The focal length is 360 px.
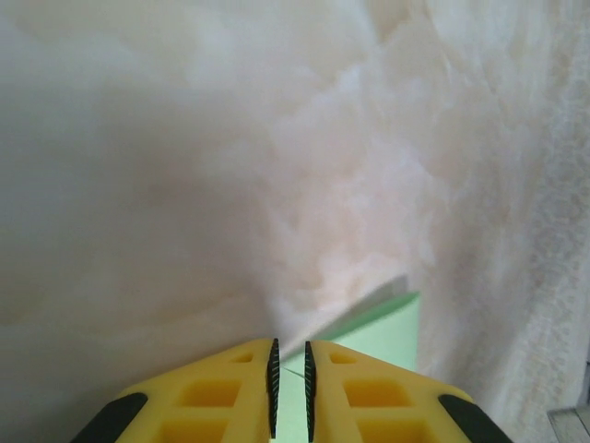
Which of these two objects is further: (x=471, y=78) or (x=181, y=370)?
(x=471, y=78)

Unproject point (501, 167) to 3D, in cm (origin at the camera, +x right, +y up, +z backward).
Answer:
(11.0, 3.0, -18.7)

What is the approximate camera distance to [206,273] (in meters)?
0.080

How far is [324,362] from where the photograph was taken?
7.7 cm

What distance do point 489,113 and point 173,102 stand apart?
0.154 meters

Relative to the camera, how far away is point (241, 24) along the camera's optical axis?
3.02 inches

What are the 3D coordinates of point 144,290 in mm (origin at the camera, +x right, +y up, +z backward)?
(-29, -13, -71)

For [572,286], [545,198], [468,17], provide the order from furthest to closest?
[572,286], [545,198], [468,17]

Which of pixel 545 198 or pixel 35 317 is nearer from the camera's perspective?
pixel 35 317

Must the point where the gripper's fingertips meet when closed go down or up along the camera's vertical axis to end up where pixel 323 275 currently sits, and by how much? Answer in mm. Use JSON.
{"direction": "up", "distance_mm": 19}

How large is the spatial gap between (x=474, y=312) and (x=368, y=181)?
0.404ft

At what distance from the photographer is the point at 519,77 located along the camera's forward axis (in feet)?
0.611

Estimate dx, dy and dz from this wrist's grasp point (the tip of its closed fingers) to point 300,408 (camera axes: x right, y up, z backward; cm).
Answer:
(0.2, -2.0, -1.3)

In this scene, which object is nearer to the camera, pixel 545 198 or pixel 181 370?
pixel 181 370

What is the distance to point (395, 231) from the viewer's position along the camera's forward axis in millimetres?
128

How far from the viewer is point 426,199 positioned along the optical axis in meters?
0.140

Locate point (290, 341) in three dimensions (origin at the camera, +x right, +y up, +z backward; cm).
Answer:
(0.1, -3.2, -10.1)

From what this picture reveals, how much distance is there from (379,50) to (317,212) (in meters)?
0.053

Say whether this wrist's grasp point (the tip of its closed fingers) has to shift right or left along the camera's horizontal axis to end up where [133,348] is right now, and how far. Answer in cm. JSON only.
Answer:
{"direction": "left", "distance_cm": 3.2}

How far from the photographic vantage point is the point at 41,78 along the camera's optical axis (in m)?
0.056

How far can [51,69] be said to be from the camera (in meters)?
0.056

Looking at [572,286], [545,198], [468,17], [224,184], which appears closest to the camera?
[224,184]

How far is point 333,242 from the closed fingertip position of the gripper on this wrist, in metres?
0.034

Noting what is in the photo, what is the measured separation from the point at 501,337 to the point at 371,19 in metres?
0.217

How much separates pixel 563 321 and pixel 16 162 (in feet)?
1.504

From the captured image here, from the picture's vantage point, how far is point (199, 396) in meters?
0.072

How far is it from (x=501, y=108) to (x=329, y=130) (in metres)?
0.126
